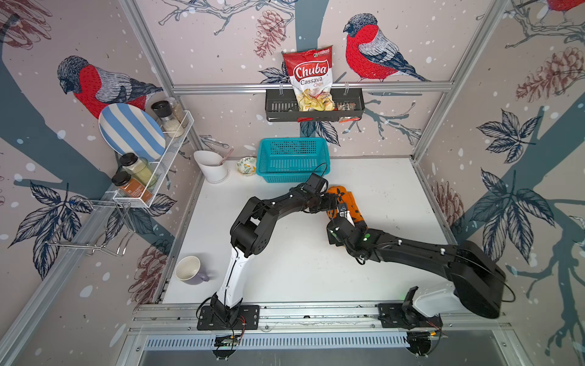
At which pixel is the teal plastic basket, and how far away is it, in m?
(279, 160), 1.235 m
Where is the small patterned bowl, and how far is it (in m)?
(247, 166), 1.187 m
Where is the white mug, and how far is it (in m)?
(186, 271), 0.819 m
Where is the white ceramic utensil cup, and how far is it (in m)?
(212, 164), 1.108 m
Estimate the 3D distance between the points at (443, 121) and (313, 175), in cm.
71.4
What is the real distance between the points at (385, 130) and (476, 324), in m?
0.874
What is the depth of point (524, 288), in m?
0.686
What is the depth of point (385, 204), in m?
1.048
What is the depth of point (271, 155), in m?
1.237
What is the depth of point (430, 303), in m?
0.581
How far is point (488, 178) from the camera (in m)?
0.804
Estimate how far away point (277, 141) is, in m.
1.195
